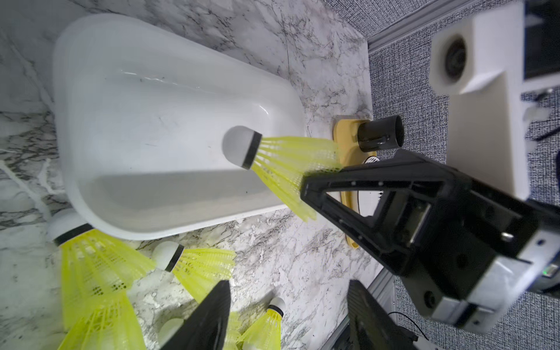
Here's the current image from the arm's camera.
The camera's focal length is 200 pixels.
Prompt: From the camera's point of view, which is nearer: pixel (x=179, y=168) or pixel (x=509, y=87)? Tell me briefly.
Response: Pixel (x=509, y=87) is nearer.

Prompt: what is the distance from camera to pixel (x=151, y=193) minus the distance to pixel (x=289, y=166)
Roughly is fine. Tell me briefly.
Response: Roughly 8 centimetres farther from the camera.

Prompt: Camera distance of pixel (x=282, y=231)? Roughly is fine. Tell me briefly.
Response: Roughly 34 centimetres from the viewpoint.

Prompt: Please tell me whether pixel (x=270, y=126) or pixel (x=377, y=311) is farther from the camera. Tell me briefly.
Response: Farther: pixel (x=270, y=126)

